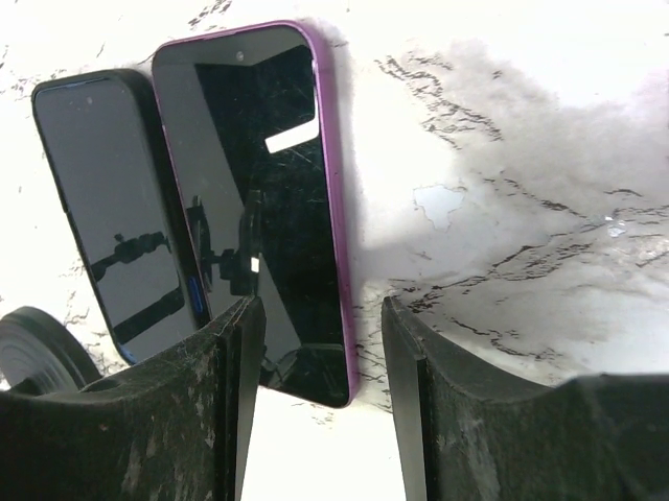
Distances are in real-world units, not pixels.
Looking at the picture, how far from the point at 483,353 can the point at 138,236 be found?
6.08 inches

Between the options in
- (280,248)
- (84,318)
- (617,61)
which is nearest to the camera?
(617,61)

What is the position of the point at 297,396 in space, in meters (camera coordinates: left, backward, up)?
(0.018, -0.183, -0.064)

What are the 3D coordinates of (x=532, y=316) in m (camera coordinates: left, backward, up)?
(-0.062, -0.130, -0.020)

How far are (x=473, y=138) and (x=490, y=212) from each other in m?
0.023

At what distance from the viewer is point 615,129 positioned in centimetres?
10.3

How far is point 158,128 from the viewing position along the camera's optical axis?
162mm

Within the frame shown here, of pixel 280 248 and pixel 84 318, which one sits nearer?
pixel 280 248

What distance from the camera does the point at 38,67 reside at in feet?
0.632

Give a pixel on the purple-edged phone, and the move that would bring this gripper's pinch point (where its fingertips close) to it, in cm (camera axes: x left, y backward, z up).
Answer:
(262, 199), offset (2.1, 0.1, 3.9)

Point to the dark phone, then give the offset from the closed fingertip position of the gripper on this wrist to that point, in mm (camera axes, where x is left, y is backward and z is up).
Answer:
[110,209], offset (99, -39, 40)

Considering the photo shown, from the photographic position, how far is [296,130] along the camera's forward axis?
0.132m

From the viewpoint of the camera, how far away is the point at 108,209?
18.8 cm

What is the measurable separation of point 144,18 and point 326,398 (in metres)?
0.168

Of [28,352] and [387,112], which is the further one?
[28,352]

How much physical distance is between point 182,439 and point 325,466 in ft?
0.504

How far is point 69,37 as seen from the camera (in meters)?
0.176

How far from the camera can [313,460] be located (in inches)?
8.18

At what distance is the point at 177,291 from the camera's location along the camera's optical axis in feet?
0.617
